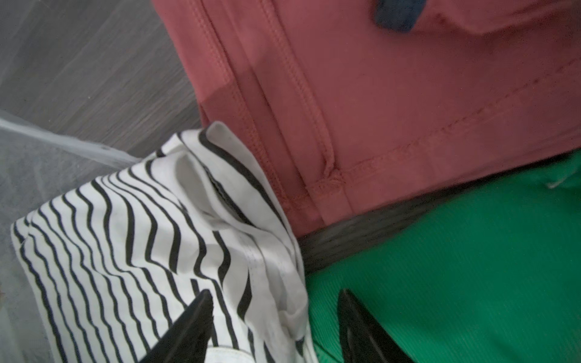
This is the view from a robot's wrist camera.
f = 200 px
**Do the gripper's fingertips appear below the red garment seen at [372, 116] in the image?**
yes

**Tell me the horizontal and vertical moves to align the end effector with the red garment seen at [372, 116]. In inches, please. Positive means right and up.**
(+1.6, +2.8)

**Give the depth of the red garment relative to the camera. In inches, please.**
3.7

